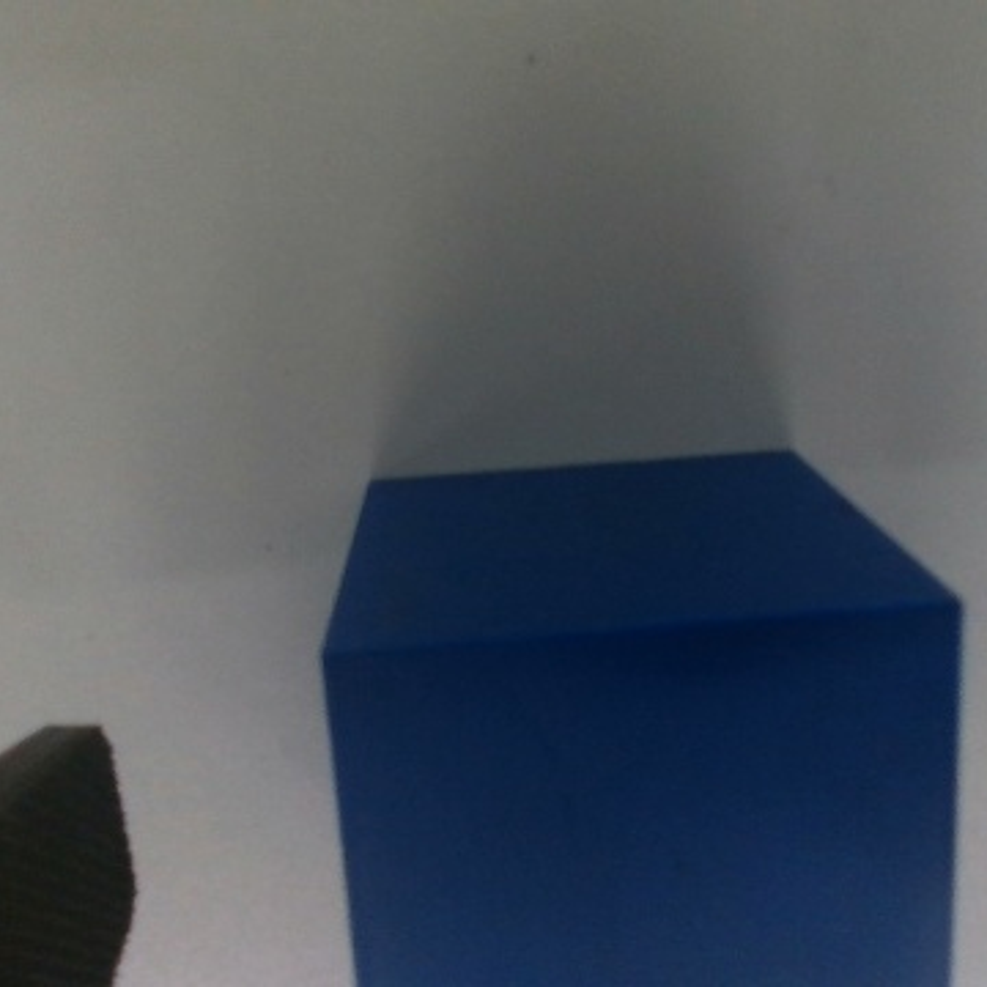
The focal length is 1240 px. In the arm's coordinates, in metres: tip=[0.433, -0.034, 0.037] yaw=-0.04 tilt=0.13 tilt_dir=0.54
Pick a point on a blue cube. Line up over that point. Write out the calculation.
Blue cube: at (637, 719)
Going straight down, the gripper lands at: (589, 817)
Error right in the picture ~ 0.003 m
Error up in the picture ~ 0.013 m
Picture right, in the arm's axes = (cos(yaw), sin(yaw)) = (cos(-0.04), sin(-0.04)) = (0.999, -0.040)
Picture up, in the arm's axes = (-sin(yaw), cos(yaw)) = (0.040, 0.999)
Move = error right * picture right + error up * picture up = 0.003 * (0.999, -0.040) + 0.013 * (0.040, 0.999) = (0.004, 0.013) m
Target = tip + move = (0.433, -0.034) + (0.004, 0.013) = (0.437, -0.021) m
Distance to move = sqrt(0.004**2 + 0.013**2) = 0.014 m
Already lined up (within 0.02 m)? 0.014 < 0.02, so yes
